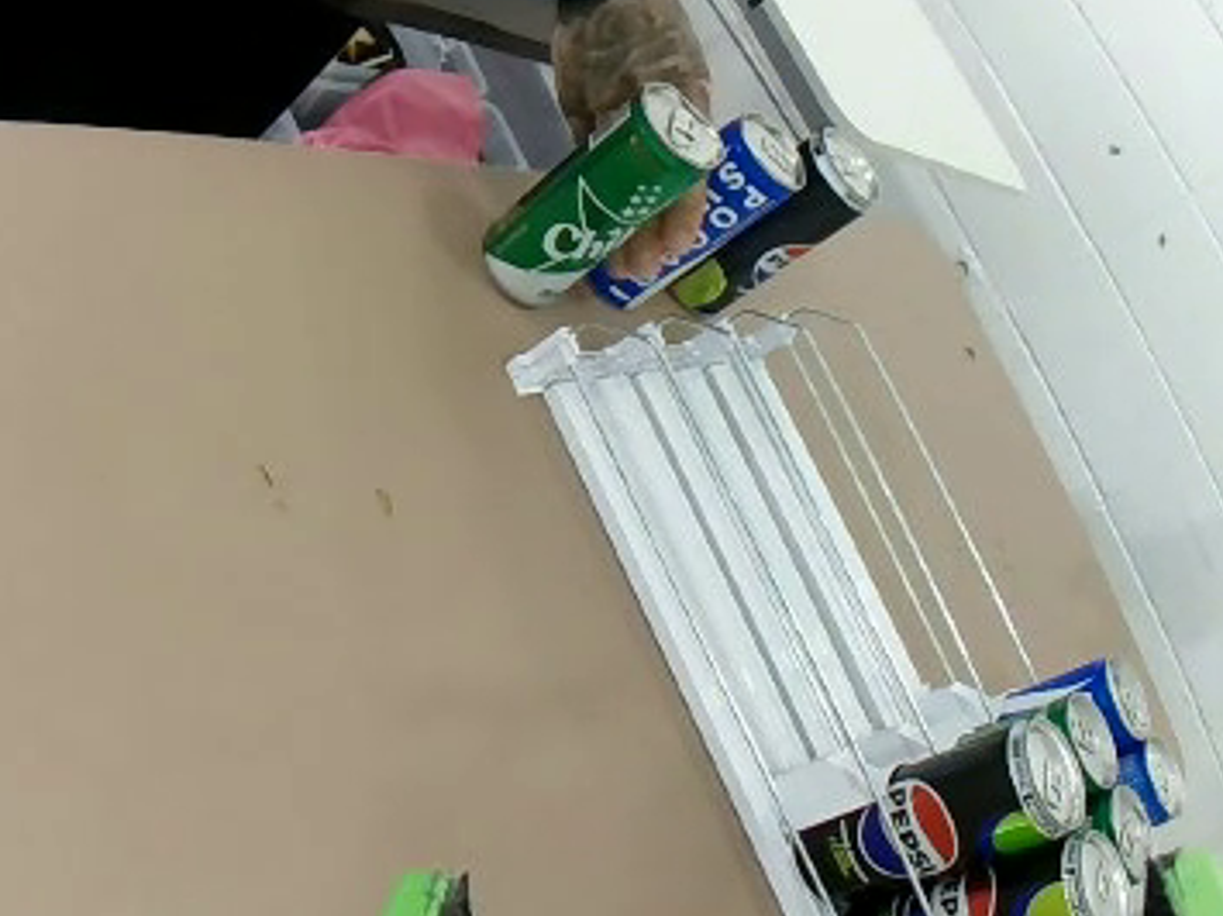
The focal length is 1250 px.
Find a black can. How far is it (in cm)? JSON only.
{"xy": [835, 198], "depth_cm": 68.9}
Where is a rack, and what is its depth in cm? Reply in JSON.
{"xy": [756, 470], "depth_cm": 72.9}
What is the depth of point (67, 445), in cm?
41.5
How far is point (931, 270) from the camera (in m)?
1.127
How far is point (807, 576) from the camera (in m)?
0.721
